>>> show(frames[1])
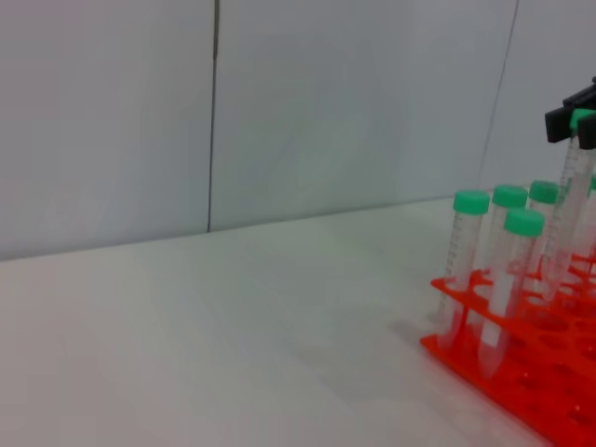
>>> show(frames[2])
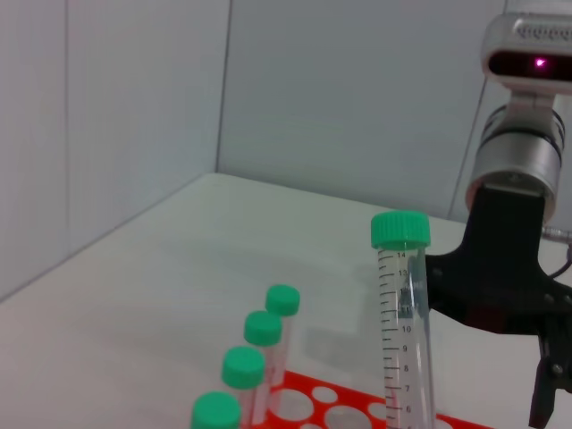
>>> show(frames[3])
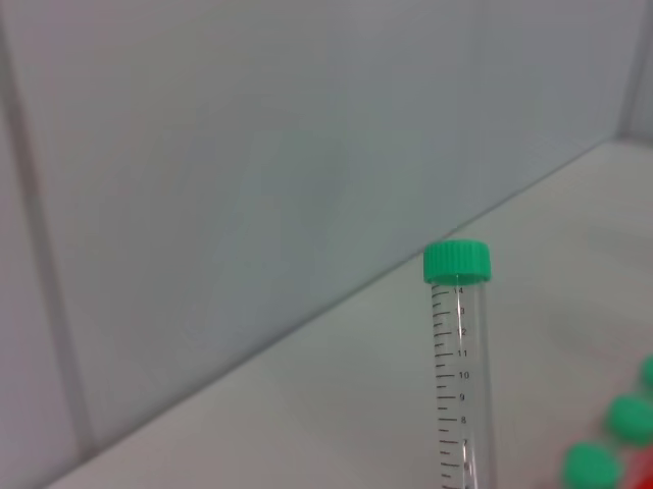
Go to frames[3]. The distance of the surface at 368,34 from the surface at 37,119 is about 22.4 cm.
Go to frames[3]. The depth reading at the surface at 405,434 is 39.7 cm.
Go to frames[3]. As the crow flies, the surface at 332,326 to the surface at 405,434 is 11.9 cm.
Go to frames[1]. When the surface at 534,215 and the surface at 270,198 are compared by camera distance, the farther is the surface at 270,198.
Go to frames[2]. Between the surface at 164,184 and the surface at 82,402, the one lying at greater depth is the surface at 164,184.
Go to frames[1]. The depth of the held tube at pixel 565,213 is 34.1 cm.
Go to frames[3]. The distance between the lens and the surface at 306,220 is 45.2 cm.
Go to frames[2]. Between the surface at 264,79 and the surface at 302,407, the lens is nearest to the surface at 302,407.
